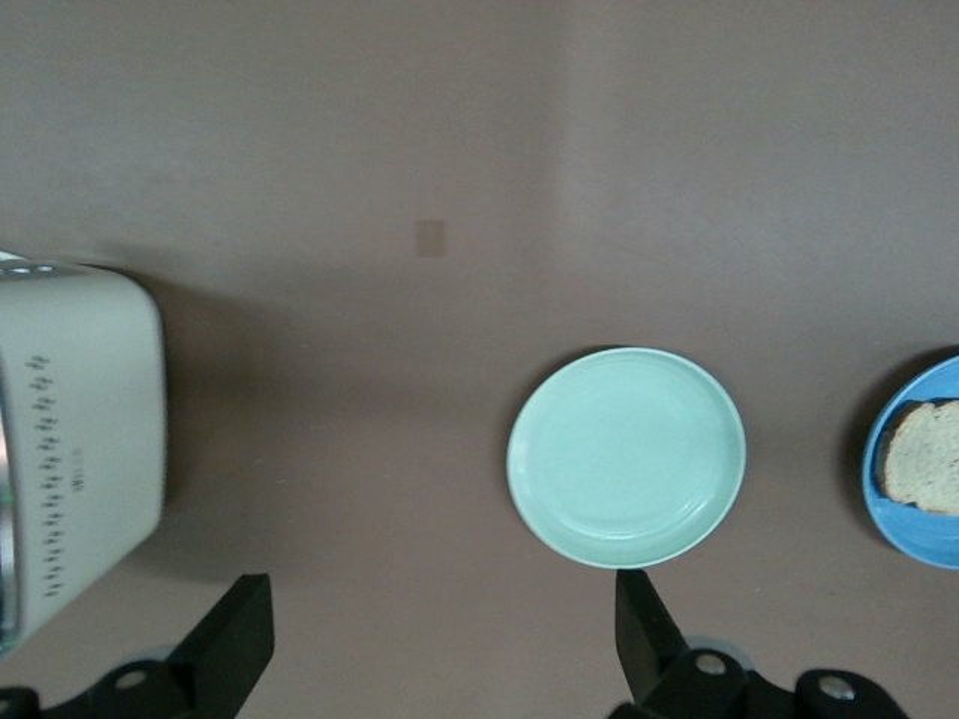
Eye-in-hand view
Would the pale green plate near (627,456) be right of centre in a horizontally flipped copy of this image?

no

Cropping away the half of the image without the toaster near (77,450), which half would be kept, left or right?

left

If the toaster near (77,450) switched sides relative to the gripper, would it end up on the camera's right?

yes

Which way, left or right, is the correct direction to pan the camera to centre the pale green plate near (627,456)?

right

